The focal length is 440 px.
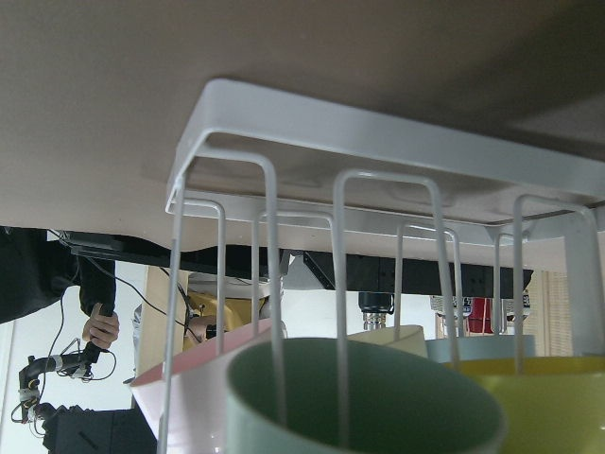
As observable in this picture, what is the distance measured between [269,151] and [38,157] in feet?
0.349

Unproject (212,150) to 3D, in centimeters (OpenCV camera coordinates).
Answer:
(-2.8, -2.4, 13.6)

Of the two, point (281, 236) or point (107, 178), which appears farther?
point (281, 236)

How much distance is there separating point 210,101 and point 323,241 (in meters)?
0.351

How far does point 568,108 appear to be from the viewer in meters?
0.125

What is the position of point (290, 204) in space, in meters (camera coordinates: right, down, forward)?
(-0.007, -0.015, 0.258)

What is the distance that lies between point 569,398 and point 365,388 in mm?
69

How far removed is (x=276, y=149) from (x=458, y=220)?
0.182m

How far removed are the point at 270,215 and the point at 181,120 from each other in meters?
0.043

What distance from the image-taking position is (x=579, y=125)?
0.137 meters

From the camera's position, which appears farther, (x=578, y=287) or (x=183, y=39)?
(x=578, y=287)

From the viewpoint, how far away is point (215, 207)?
21.6 cm

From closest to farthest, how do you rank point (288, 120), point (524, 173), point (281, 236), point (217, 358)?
1. point (288, 120)
2. point (524, 173)
3. point (217, 358)
4. point (281, 236)

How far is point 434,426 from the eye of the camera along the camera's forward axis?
0.490 feet

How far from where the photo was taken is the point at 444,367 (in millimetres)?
152

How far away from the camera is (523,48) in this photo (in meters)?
0.097

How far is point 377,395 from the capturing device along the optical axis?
16.6 cm

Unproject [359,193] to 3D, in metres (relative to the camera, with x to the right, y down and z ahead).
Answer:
(0.030, -0.019, 0.236)

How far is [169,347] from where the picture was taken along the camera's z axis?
0.526 feet

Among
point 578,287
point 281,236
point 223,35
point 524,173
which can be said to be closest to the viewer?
point 223,35

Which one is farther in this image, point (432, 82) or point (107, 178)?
point (107, 178)

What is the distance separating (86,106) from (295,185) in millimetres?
110

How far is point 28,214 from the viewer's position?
0.343 metres
